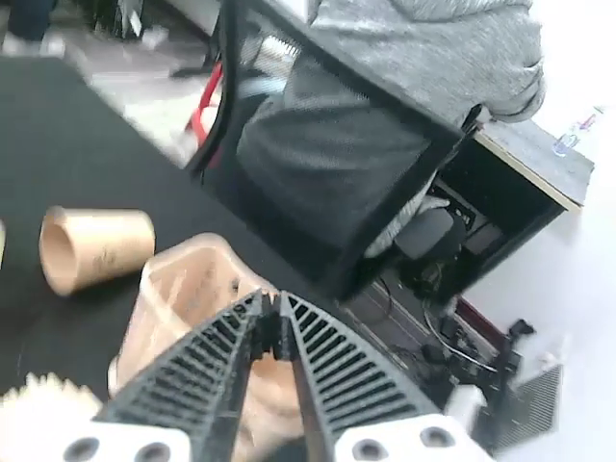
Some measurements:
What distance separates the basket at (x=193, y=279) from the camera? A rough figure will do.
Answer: Around 37 cm.
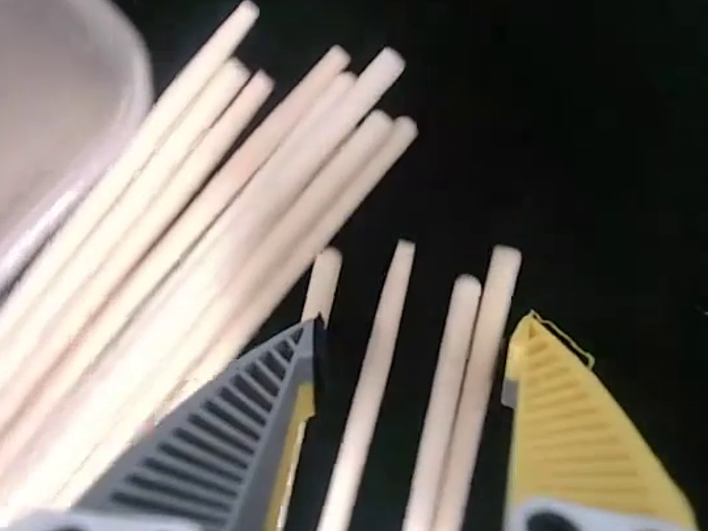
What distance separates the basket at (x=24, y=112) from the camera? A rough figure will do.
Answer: Around 13 cm.
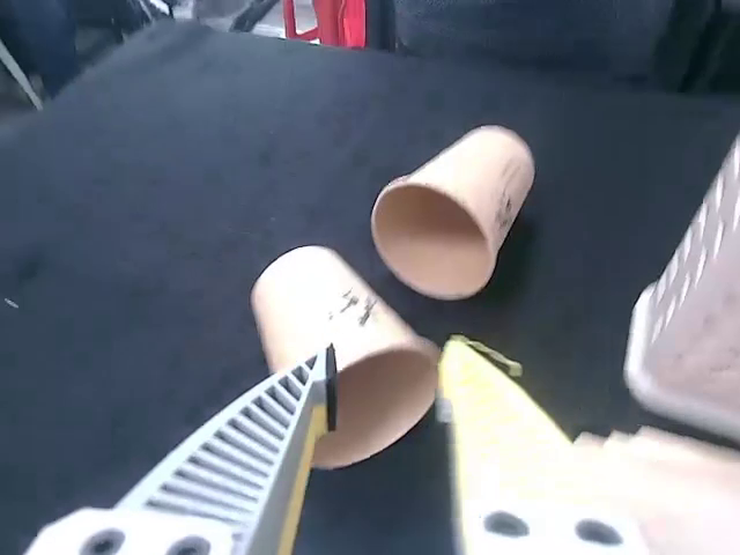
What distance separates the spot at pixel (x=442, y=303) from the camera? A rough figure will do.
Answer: Around 29 cm.
